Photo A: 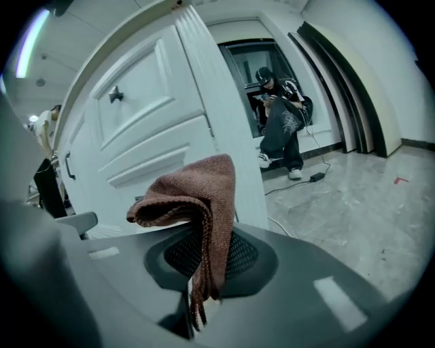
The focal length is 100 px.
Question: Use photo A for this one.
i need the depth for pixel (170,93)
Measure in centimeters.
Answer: 12.5

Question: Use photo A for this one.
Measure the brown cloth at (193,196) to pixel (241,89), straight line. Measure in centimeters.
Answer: 160.6

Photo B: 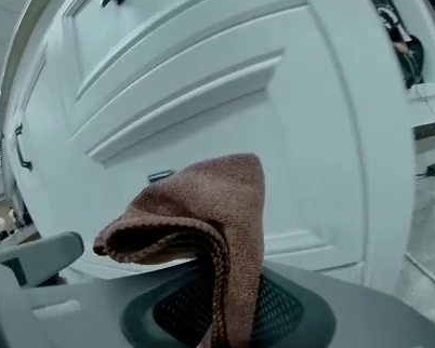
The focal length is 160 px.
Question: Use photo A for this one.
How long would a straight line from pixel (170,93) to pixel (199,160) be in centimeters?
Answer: 11.2

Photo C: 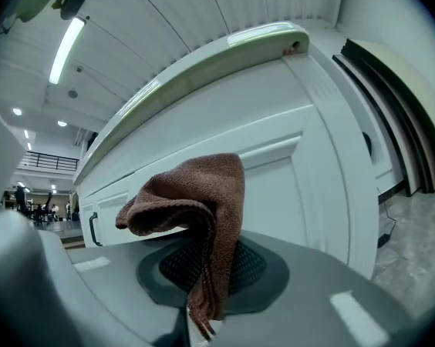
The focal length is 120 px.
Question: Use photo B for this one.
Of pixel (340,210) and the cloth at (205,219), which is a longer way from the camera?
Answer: pixel (340,210)

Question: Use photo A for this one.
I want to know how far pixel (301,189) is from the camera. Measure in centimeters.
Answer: 59.6

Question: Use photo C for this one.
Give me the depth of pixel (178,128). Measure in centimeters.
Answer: 17.1

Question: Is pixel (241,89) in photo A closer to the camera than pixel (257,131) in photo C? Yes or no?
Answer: No.

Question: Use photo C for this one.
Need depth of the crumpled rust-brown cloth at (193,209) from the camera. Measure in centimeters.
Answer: 7.9

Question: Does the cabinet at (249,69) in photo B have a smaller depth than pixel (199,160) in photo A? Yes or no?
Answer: Yes.

